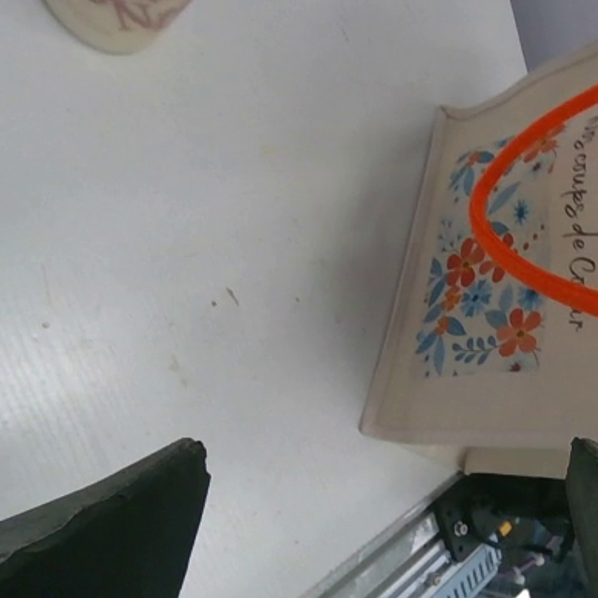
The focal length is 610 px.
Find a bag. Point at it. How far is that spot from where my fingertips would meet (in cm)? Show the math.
Where the fingertips would meet: pixel (387, 446), depth ≈ 14.9 cm
Bag: pixel (574, 301), depth ≈ 39.6 cm
Ahead = object depth - fingertip depth = 39.6 - 14.9 = 24.7 cm
Right of the fingertips ≈ 12.2 cm
Down from the fingertips ≈ -6.5 cm
Distance = √(ahead² + right² + down²) = √(24.7² + 12.2² + (-6.5)²) = 28.3 cm
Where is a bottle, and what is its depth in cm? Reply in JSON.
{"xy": [111, 23], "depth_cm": 35.3}
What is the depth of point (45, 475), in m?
0.346
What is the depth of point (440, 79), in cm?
60.7
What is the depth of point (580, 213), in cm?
43.6
